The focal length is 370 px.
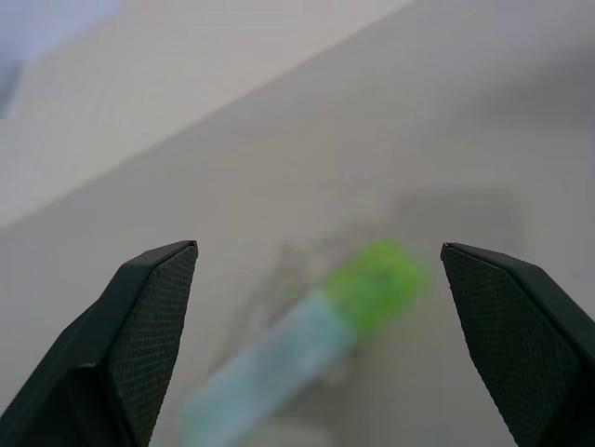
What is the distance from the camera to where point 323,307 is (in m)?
0.157

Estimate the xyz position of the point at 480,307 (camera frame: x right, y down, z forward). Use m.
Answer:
(0.042, 0.019, 0.083)

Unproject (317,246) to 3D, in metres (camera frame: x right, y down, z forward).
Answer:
(0.010, 0.010, 0.180)

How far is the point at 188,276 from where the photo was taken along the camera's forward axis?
0.314 feet

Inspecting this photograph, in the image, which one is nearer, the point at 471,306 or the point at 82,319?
the point at 82,319

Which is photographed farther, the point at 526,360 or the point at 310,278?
the point at 310,278

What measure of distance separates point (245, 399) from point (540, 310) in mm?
117

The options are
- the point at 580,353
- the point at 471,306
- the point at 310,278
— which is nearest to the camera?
the point at 580,353

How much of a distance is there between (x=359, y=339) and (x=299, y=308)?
0.033 meters

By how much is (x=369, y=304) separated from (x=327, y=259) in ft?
0.110

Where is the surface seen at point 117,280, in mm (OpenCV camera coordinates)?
(-34, 11, 70)

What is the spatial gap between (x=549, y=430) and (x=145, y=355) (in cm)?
7.3

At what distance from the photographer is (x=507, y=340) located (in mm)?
73

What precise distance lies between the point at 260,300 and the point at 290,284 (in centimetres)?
1.6

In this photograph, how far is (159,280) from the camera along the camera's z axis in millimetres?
75

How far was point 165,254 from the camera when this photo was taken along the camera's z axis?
83 mm

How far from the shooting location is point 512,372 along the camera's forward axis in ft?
0.233

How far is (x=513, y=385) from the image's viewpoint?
7.1 cm

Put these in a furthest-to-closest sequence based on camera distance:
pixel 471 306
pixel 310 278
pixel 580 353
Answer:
pixel 310 278 → pixel 471 306 → pixel 580 353

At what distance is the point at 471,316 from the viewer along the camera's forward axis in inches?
3.43

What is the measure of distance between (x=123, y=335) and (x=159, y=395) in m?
0.022

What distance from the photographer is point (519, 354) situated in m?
0.069

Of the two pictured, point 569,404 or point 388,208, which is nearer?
point 569,404
